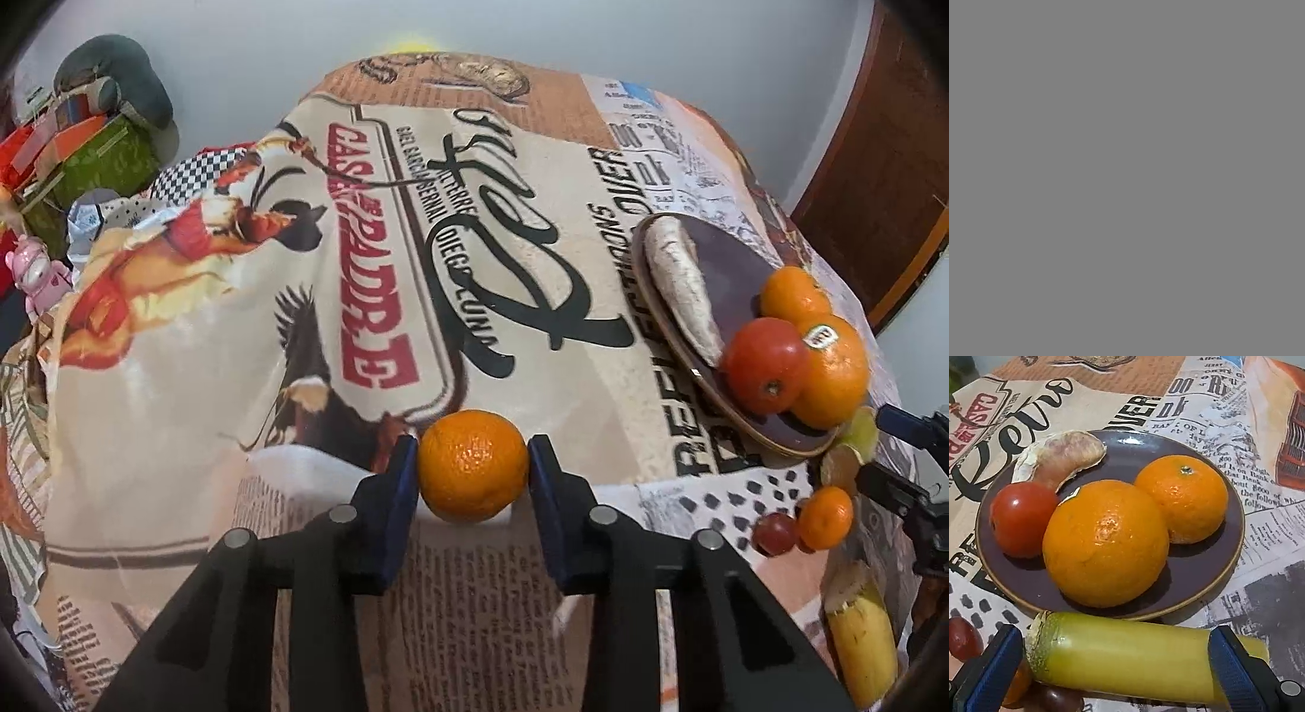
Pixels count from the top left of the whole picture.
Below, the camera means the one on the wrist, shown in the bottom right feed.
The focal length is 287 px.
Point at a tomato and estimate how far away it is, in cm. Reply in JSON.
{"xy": [1024, 520], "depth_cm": 15.6}
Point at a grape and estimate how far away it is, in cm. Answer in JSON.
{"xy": [963, 638], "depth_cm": 14.3}
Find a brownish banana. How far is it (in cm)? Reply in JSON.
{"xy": [1067, 455], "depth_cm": 22.7}
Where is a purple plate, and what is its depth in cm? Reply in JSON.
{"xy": [1219, 566], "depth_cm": 16.3}
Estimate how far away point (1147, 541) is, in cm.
13.0
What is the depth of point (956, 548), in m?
0.200
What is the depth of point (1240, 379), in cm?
33.8
